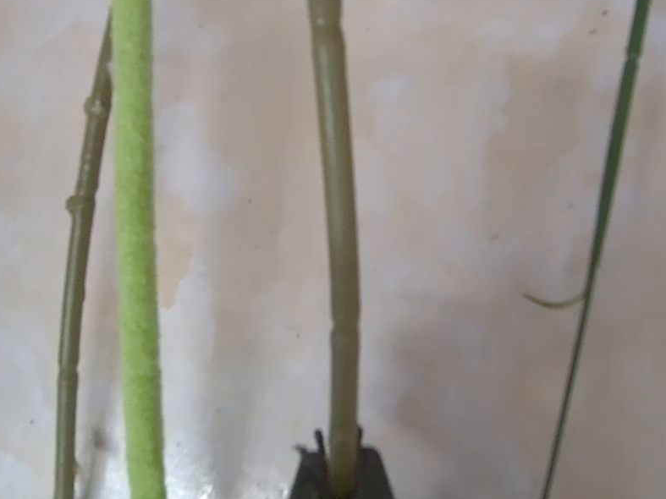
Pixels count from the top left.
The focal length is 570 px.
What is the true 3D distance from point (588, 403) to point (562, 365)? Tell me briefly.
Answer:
Around 8 millimeters, point to point.
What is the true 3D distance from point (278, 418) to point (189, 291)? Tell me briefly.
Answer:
Around 32 millimeters, point to point.
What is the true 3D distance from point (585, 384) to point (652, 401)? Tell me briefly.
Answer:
Around 12 millimeters, point to point.
